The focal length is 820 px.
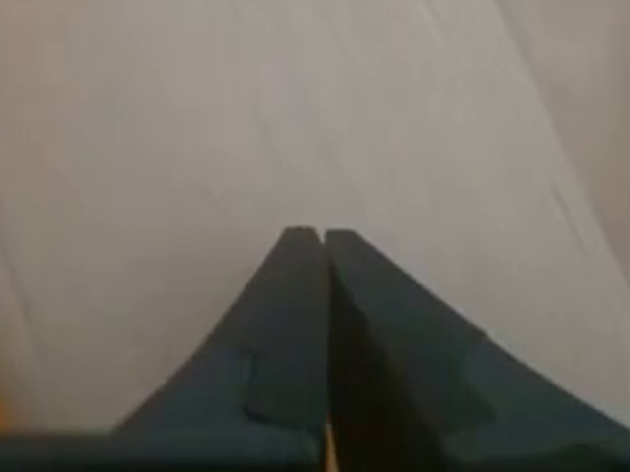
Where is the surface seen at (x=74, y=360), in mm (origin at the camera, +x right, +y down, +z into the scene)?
(-37, 19, 123)

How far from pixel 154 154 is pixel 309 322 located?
59 mm

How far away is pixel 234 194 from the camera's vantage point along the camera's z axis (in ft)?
0.426

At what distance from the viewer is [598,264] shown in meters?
0.137

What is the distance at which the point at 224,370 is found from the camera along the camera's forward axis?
0.229 ft

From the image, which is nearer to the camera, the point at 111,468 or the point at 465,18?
the point at 111,468

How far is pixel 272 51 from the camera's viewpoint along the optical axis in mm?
134

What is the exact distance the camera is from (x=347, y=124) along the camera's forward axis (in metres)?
0.134

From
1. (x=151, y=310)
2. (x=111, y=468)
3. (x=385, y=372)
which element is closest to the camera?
(x=111, y=468)

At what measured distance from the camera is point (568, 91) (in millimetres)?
140

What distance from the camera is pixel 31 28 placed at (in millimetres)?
128

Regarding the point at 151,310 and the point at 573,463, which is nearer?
the point at 573,463

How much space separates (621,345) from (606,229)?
0.061 ft

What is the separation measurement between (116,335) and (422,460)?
0.230ft

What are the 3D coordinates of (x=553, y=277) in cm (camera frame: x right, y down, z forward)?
(3.8, 0.6, 13.6)

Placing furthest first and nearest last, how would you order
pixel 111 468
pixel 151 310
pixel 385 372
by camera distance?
pixel 151 310
pixel 385 372
pixel 111 468

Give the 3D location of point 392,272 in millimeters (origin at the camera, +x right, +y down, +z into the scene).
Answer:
(9, 4, 95)

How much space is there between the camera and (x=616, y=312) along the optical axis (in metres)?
0.137

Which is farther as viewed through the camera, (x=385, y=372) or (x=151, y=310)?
(x=151, y=310)

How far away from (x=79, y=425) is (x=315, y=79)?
6.6cm

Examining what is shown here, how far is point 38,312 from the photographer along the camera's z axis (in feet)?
0.404

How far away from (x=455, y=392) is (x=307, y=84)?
0.077 metres

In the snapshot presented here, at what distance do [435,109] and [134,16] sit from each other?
53 millimetres
